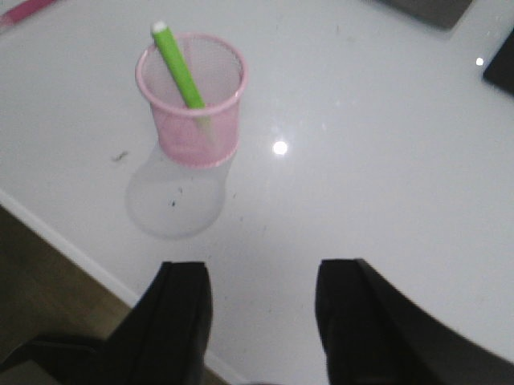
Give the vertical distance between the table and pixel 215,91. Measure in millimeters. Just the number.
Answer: 56
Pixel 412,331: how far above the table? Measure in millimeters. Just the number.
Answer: 265
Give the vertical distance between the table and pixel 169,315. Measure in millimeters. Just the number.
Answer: 252
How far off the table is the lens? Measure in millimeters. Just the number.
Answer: 344
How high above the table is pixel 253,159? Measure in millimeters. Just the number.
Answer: 0
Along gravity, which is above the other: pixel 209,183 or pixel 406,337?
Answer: pixel 406,337
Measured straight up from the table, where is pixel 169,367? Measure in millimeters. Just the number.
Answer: 263
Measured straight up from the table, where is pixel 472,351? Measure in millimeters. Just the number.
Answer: 270
